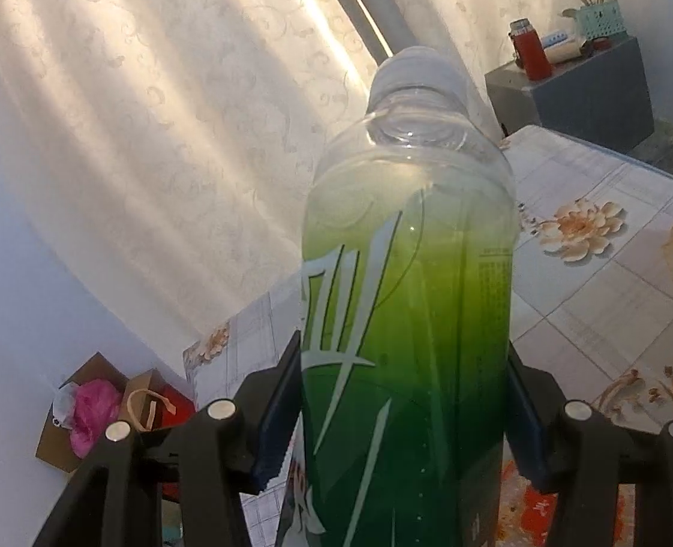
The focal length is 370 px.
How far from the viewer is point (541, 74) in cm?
85.0

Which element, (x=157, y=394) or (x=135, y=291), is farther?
(x=135, y=291)

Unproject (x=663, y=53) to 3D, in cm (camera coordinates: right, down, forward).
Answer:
(112.9, -78.2, 74.4)

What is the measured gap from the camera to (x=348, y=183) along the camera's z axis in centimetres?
9.0

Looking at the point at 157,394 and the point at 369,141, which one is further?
the point at 157,394

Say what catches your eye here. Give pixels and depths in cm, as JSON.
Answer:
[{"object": "green gradient label", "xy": [405, 325], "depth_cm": 8.0}]

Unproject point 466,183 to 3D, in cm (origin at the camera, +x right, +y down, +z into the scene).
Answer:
(3.1, -2.2, 8.4)

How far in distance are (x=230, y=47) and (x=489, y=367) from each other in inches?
42.42

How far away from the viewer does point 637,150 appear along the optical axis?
94.0cm

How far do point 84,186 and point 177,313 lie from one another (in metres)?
0.57

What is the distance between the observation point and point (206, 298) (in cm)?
128.8

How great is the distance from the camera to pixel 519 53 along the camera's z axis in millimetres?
847

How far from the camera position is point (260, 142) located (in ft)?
3.38

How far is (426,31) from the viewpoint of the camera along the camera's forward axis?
0.87 metres

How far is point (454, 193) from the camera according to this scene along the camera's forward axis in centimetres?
8.3

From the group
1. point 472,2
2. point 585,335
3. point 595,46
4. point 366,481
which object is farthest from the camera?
point 472,2

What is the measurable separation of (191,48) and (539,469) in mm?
1137

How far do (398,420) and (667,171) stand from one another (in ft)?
4.31
